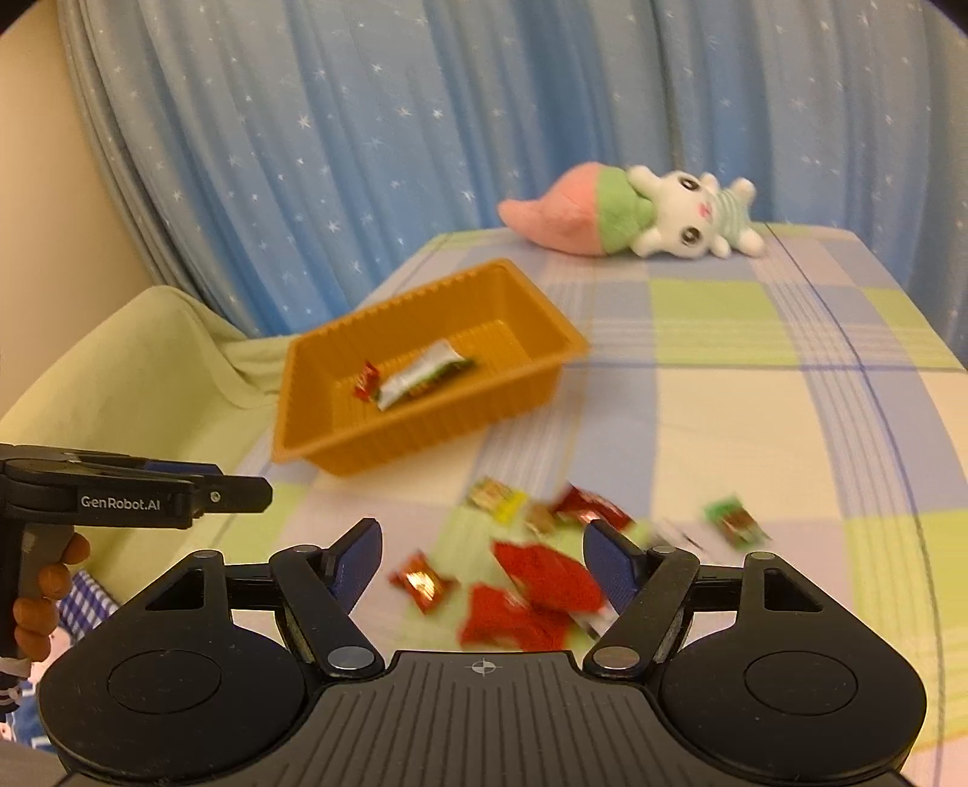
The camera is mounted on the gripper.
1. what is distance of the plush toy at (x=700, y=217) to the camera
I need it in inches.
19.8 inches
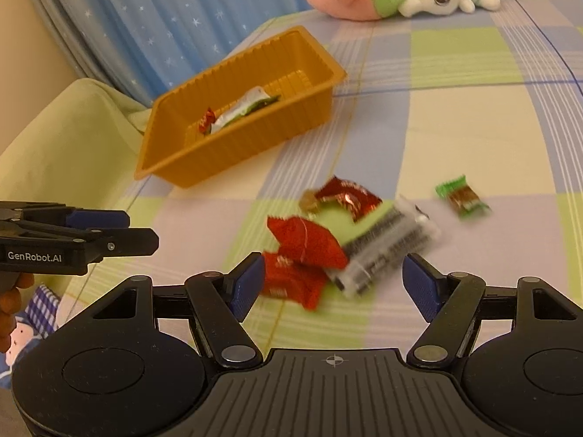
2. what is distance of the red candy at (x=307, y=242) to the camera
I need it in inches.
9.2 inches
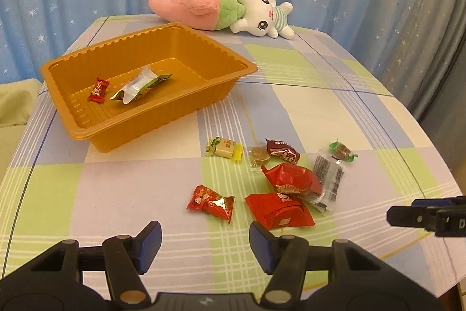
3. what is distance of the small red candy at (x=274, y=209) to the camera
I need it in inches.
9.4 inches
